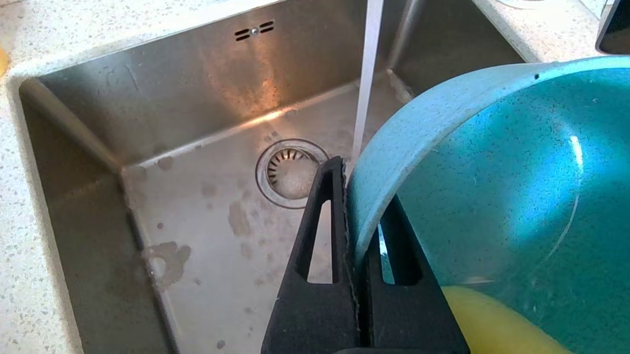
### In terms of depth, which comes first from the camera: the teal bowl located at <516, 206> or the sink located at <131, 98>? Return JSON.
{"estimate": "teal bowl"}

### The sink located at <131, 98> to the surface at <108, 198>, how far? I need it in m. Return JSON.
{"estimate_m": 0.125}

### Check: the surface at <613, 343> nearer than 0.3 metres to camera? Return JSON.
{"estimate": true}

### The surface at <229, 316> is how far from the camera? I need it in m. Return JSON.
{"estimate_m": 0.474}

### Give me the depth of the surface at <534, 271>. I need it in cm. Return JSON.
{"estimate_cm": 15.2}

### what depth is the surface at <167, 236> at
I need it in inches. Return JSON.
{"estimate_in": 20.1}

